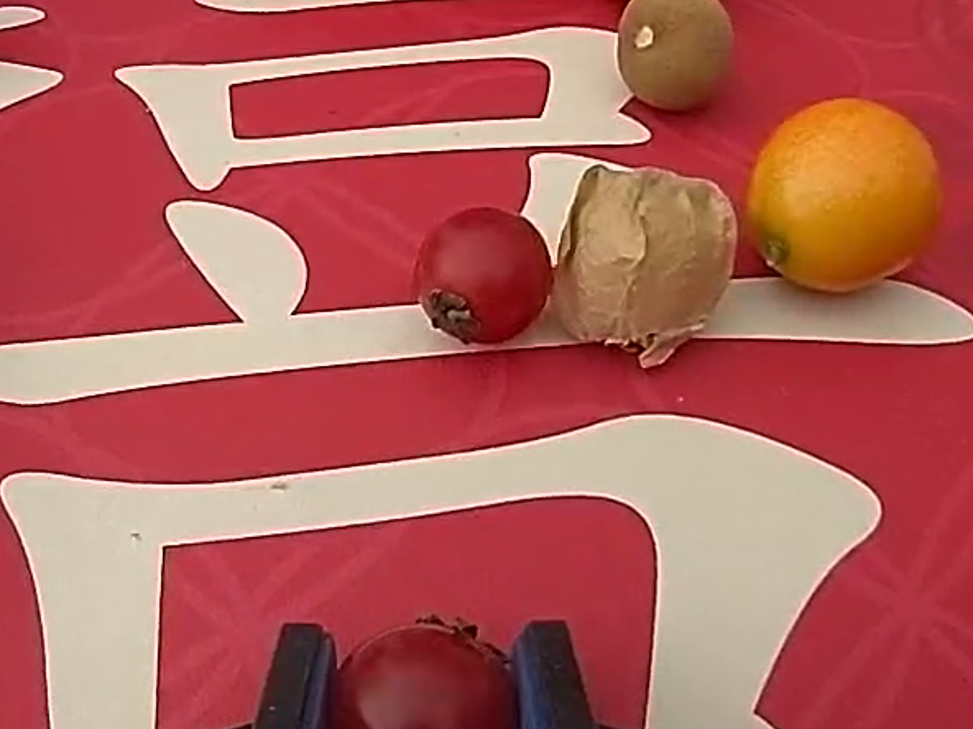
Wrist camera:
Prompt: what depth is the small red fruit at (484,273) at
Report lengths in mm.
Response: 152 millimetres

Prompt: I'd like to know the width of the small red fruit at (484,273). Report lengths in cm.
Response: 2.1 centimetres

